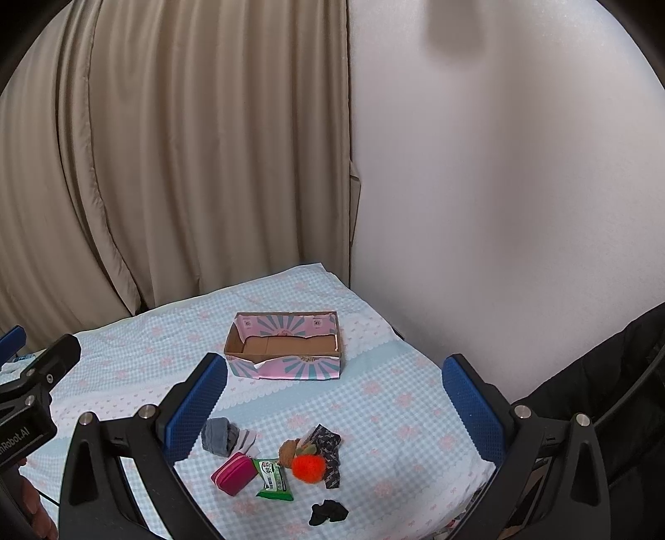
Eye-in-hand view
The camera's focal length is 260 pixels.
**Of the two, the surface at 533,295 and the surface at 232,306, which one is farther back? Use a full sentence.**
Comparing the surface at 232,306 and the surface at 533,295, the more distant object is the surface at 232,306.

**Camera-wise, the surface at 313,229 or the surface at 354,169, which is closer? Use a full sentence.**
For the surface at 313,229 versus the surface at 354,169, closer to the camera is the surface at 354,169.

**Between the surface at 246,362 and the surface at 159,183, how much farther out is the latter? Use a full sentence.**
The depth gap between the surface at 246,362 and the farther surface at 159,183 is 10.5 cm.

